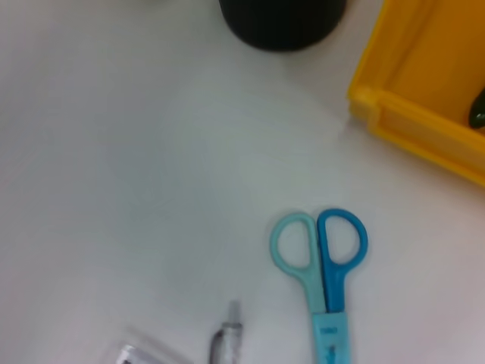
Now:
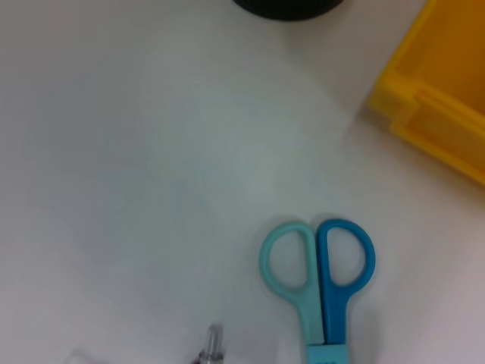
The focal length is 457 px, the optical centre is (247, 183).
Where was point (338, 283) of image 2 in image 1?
[337, 262]
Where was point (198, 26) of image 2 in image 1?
[214, 62]
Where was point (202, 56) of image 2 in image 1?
[218, 85]
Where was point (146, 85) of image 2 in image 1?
[174, 111]
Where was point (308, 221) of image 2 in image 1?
[310, 212]
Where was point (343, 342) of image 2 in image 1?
[342, 310]
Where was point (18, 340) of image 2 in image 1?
[81, 317]
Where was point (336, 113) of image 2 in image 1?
[329, 123]
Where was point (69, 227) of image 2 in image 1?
[118, 227]
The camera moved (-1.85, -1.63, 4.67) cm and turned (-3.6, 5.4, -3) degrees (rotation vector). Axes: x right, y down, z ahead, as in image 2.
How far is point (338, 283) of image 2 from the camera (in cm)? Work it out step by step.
In image 1: (337, 262)
Lens distortion: small
Without the rotation = (337, 262) rotated by (3.6, -5.4, 3) degrees = (289, 235)
Parallax in x = 289 - 338 = -49 px
Pixels from centre = 289 - 247 = 42 px
Depth = (focal length * move right - pixels from centre * move ahead) / parallax = (457 * (-1.85) - 42 * 4.67) / (-49) = (-845.45 - 196.14) / (-49) = -1041.59 / (-49) = 21.3 cm
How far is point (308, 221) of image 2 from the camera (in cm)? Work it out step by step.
In image 1: (310, 212)
Lens distortion: small
Without the rotation = (310, 212) rotated by (3.6, -5.4, 3) degrees = (266, 185)
Parallax in x = 266 - 308 = -42 px
Pixels from centre = 266 - 247 = 19 px
Depth = (focal length * move right - pixels from centre * move ahead) / parallax = (457 * (-1.85) - 19 * 4.67) / (-42) = (-845.45 - 88.73) / (-42) = -934.18 / (-42) = 22.2 cm
